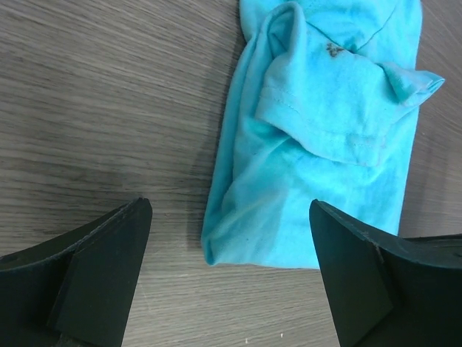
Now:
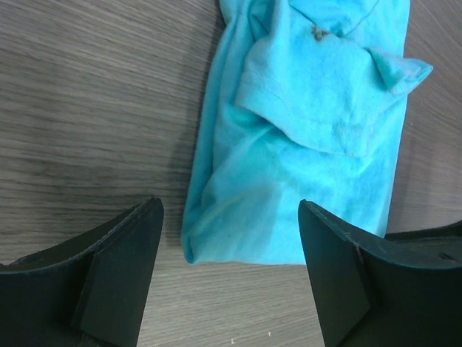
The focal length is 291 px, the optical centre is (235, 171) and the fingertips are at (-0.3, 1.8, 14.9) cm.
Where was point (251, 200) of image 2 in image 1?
[268, 206]
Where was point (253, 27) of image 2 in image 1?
[273, 44]
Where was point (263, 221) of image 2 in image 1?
[279, 226]
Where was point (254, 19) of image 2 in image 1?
[273, 37]
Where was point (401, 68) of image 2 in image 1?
[412, 82]
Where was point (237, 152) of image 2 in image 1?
[256, 161]
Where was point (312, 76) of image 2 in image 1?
[327, 90]
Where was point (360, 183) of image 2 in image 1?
[371, 191]
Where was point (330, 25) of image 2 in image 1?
[344, 39]
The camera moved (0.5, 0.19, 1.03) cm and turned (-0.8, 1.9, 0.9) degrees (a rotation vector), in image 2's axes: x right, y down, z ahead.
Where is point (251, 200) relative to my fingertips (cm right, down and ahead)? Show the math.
Same point in image 1: (268, 206)
Lens distortion: small
Corrected for the turn = (268, 206) rotated by (0.8, -1.9, -0.9) degrees = (259, 201)
Parallax in x = 259 − 251 = 8 px, too small to triangulate
Depth by eye ≈ 15.6 cm
Right of the camera = (x − centre x) × depth ÷ focal length = (251 − 235) × 15.6 ÷ 291 = 0.9 cm
Down from the camera = (y − centre y) × depth ÷ focal length = (200 − 171) × 15.6 ÷ 291 = 1.6 cm
From the fingertips = (right, down, depth) − fingertips = (0.9, 1.6, 15.6) − (-0.3, 1.8, 14.9) = (1.2, -0.2, 0.7) cm
Between the fingers? maybe
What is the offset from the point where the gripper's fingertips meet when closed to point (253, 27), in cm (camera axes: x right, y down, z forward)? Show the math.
Same point in image 1: (273, 44)
Lens distortion: small
Corrected for the turn = (273, 44) rotated by (0.8, -1.9, -0.9) degrees = (261, 39)
Parallax in y = 39 − 27 = 12 px
Pixels from centre = 39 − 171 = -132 px
Depth = (focal length × move down − pixels from centre × move ahead) ÷ parallax = (291 × 0.19 − (-132) × 1.03) ÷ 12 = (55.29 − (-135.96)) ÷ 12 = 191.25 ÷ 12 = 15.9 cm
Right of the camera = (x − centre x) × depth ÷ focal length = (253 − 235) × 15.9 ÷ 291 = 1.0 cm
Down from the camera = (y − centre y) × depth ÷ focal length = (27 − 171) × 15.9 ÷ 291 = -7.9 cm
From the fingertips = (right, down, depth) − fingertips = (1.0, -7.9, 15.9) − (-0.3, 1.8, 14.9) = (1.3, -9.7, 1.0) cm
Between the fingers? no
